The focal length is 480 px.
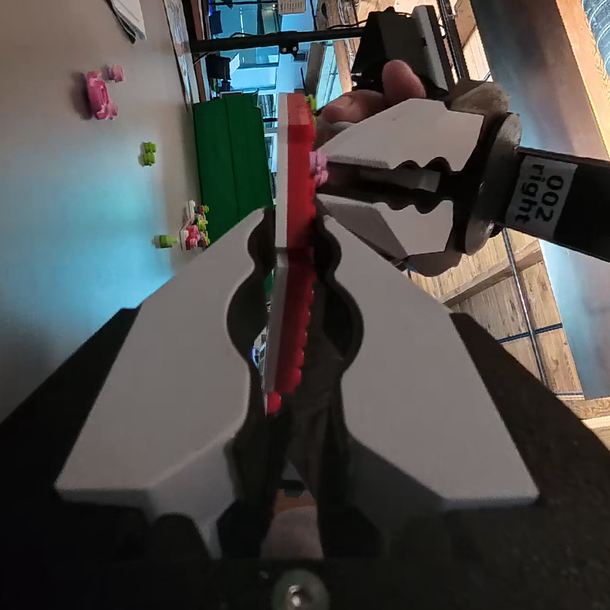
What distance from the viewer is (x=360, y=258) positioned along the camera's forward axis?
110 millimetres

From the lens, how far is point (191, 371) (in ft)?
0.270

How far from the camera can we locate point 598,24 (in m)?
2.185

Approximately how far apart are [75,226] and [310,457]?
326mm

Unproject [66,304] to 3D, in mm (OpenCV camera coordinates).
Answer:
(-61, -1, 123)

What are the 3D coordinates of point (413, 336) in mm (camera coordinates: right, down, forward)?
(20, 5, 91)

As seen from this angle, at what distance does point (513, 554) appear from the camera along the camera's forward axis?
0.061 m

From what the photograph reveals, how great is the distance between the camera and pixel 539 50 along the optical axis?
8.852ft

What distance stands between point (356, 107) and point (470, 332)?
0.152m

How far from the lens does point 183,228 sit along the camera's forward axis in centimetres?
39.4

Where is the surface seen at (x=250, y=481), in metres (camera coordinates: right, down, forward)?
(-0.009, 0.027, 0.078)

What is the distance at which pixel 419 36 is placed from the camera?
0.778 meters

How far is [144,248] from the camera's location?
233 millimetres

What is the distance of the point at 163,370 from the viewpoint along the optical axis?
0.082 m

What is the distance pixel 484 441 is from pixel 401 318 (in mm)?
29
